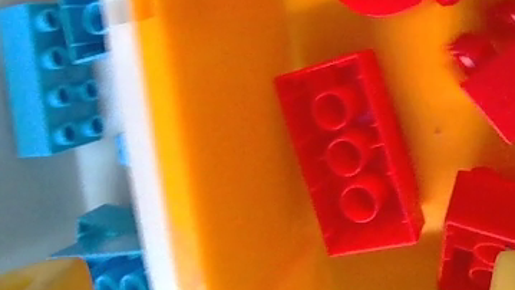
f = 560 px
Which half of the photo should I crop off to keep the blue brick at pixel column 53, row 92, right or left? Right.
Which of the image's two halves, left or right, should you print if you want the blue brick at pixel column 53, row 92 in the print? Left.
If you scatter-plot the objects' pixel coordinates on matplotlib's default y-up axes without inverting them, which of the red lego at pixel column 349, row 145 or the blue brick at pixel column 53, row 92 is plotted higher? The red lego.
